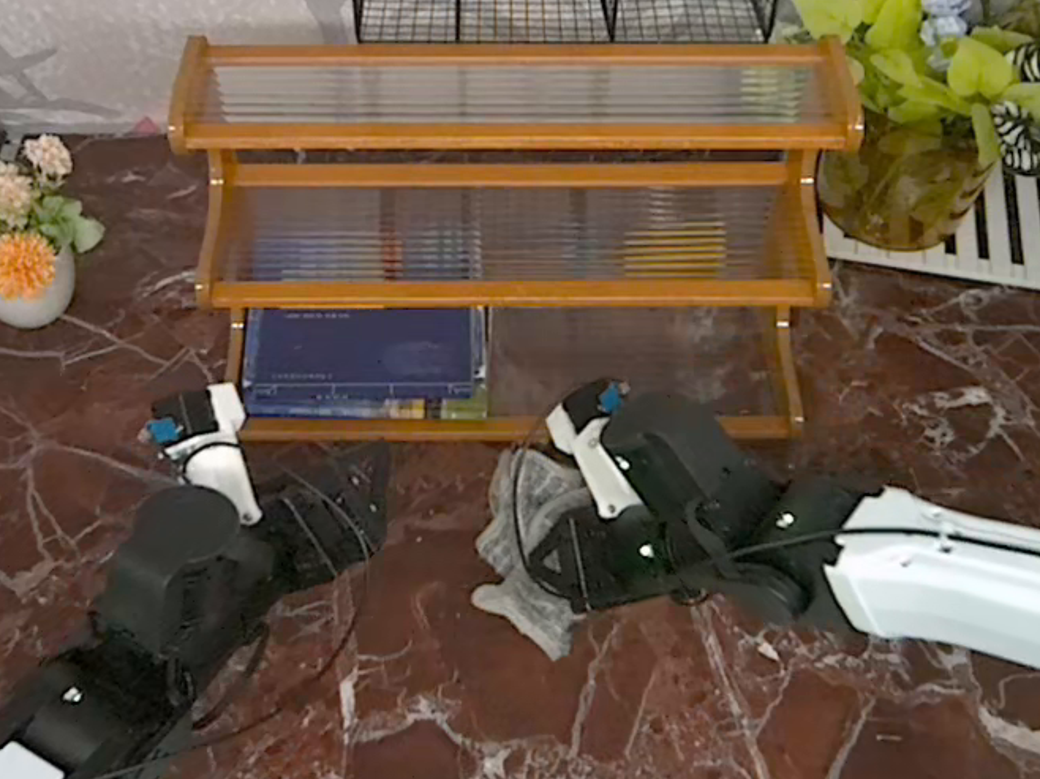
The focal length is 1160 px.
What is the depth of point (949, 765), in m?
0.836
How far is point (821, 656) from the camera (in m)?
0.881
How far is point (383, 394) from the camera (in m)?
0.991
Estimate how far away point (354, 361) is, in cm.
100.3
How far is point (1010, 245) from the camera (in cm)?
111.6
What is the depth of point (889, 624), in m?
0.595
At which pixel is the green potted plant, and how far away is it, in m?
(930, 97), 0.925 m
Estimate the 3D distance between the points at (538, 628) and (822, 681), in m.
0.237
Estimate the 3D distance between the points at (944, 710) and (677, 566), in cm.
30.4
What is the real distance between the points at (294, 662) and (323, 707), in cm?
4.1
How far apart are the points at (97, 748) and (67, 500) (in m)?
0.422
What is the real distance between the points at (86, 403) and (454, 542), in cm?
35.2
